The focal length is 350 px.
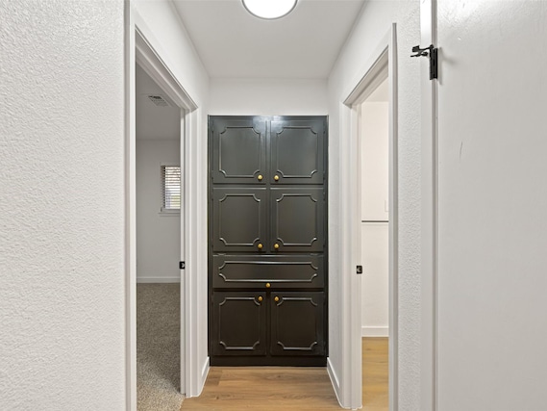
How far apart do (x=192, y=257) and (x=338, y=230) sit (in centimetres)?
115

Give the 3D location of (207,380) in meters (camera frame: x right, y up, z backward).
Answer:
(-0.55, -1.46, -2.90)

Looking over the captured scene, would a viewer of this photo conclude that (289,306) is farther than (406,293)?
Yes

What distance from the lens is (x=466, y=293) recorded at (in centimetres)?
91

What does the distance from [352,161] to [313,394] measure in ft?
5.91

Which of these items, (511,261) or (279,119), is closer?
(511,261)

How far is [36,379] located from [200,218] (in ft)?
6.90

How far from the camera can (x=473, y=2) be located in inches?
34.3

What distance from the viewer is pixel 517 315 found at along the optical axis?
73 centimetres

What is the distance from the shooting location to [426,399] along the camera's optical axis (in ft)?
3.75

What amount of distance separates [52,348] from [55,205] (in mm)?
339

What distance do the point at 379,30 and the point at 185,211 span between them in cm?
175

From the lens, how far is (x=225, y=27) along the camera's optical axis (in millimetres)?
2239

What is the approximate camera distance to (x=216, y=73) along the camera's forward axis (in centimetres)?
308

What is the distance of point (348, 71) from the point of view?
2395 mm

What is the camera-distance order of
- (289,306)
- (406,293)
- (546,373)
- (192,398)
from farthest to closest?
(289,306)
(192,398)
(406,293)
(546,373)

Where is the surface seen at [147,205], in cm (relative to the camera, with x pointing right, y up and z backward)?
(-232, 0, -640)

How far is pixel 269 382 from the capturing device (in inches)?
113

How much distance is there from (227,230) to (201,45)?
1524 millimetres

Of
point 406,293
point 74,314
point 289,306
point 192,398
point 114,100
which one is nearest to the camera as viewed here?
point 74,314

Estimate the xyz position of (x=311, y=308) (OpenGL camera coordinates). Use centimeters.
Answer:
(35, -93, -315)

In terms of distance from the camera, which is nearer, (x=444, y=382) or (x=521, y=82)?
(x=521, y=82)

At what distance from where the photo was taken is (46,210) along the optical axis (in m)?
0.79
